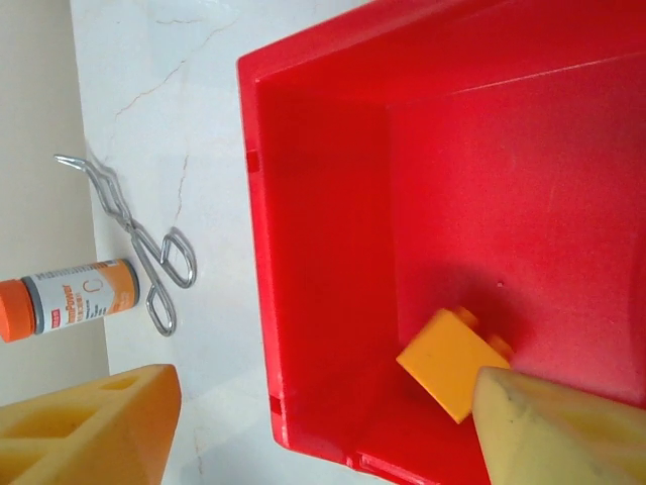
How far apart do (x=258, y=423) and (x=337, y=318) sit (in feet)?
0.581

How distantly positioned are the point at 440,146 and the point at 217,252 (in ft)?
0.609

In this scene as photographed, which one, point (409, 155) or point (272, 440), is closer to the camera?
point (409, 155)

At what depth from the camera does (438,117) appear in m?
0.165

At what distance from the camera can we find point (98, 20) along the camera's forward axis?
363mm

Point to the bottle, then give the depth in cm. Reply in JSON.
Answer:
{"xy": [69, 300], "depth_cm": 34.7}

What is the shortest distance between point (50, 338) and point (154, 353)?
204 millimetres

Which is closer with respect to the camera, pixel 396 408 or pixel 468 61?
pixel 468 61

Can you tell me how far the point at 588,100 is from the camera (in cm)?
13.0

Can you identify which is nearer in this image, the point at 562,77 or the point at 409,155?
the point at 562,77

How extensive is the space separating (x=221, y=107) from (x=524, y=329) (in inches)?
8.66

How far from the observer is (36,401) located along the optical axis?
7.1 cm

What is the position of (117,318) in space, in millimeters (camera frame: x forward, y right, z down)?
(445, -229, 86)

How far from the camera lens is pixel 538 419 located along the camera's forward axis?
0.067 m

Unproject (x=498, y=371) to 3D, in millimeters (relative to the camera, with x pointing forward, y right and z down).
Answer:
(86, 39, 28)

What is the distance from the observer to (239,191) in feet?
0.867

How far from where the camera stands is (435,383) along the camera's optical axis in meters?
0.152

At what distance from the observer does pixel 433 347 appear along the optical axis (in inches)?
6.11
